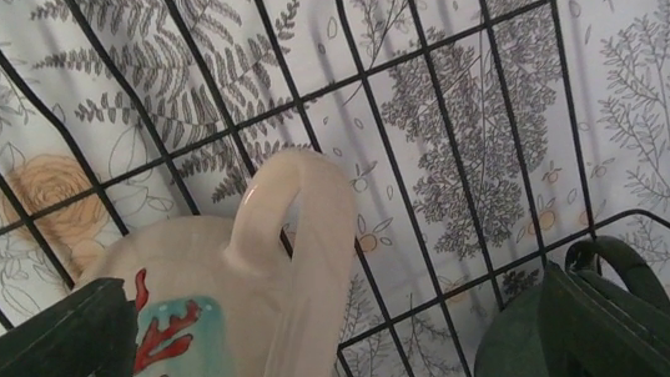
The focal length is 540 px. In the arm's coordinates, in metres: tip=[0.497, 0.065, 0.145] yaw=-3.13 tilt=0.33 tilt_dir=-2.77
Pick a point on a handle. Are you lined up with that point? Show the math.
Handle: pixel (282, 184)
Where the gripper would land: (252, 95)
Gap right in the image ≈ 0.003 m
Gap up in the image ≈ -0.020 m
Image right, in the arm's axes = (cos(yaw), sin(yaw)) = (cos(-3.13), sin(-3.13)) = (-1.000, -0.012)
Image up, in the arm's axes = (-sin(yaw), cos(yaw)) = (0.012, -1.000)
Move = gap right * image right + gap up * image up = 0.003 * (-1.000, -0.012) + (-0.020) * (0.012, -1.000) = (-0.003, 0.020) m
Target = tip + move = (0.497, 0.065) + (-0.003, 0.020) = (0.494, 0.085) m
Distance to move = sqrt((-0.003)^2 + 0.020^2) = 0.02022 m
Lined up (within 0.02 m)? 0.02022 >= 0.02, so no
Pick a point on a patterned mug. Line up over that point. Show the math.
Patterned mug: pixel (241, 307)
Where the gripper would land: (252, 95)
Gap right in the image ≈ -0.017 m
Gap up in the image ≈ -0.045 m
Image right, in the arm's axes = (cos(yaw), sin(yaw)) = (cos(-3.13), sin(-3.13)) = (-1.000, -0.012)
Image up, in the arm's axes = (-sin(yaw), cos(yaw)) = (0.012, -1.000)
Move = gap right * image right + gap up * image up = -0.017 * (-1.000, -0.012) + (-0.045) * (0.012, -1.000) = (0.016, 0.045) m
Target = tip + move = (0.497, 0.065) + (0.016, 0.045) = (0.513, 0.110) m
Distance to move = sqrt(0.016^2 + 0.045^2) = 0.048 m
Lined up before moving (within 0.02 m)? 0.048 >= 0.02, so no
